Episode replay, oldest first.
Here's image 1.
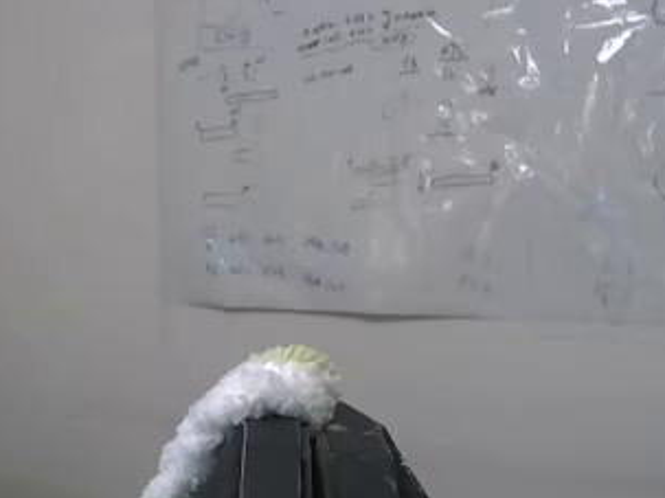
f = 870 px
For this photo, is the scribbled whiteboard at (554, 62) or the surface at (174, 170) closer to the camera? It's the scribbled whiteboard at (554, 62).
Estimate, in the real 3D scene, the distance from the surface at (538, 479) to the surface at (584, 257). About 0.31 m, straight-line.
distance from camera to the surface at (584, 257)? It's about 1.20 m away.
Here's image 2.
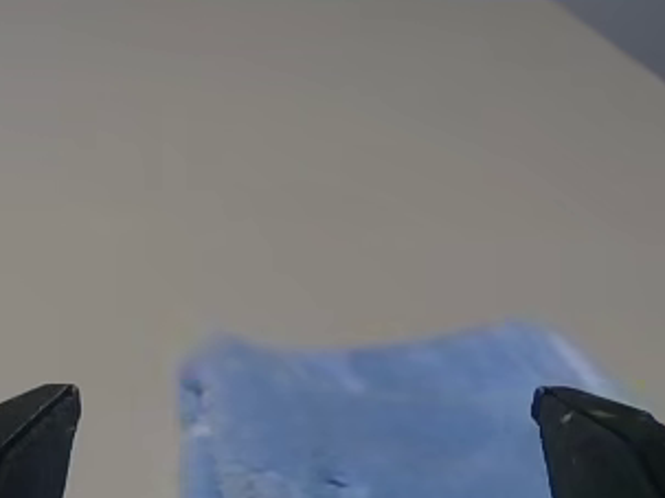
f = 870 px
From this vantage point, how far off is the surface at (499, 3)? The camera is 0.97 m from the surface at (499, 3).
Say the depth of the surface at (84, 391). About 0.28 m.
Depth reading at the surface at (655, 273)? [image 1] Close to 1.17 m.
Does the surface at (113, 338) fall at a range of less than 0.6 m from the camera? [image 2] Yes.
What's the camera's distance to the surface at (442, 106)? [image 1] I'd estimate 1.26 m.
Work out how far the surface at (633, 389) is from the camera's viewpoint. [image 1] Around 1.19 m.
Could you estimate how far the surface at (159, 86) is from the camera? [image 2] The camera is 0.59 m from the surface at (159, 86).
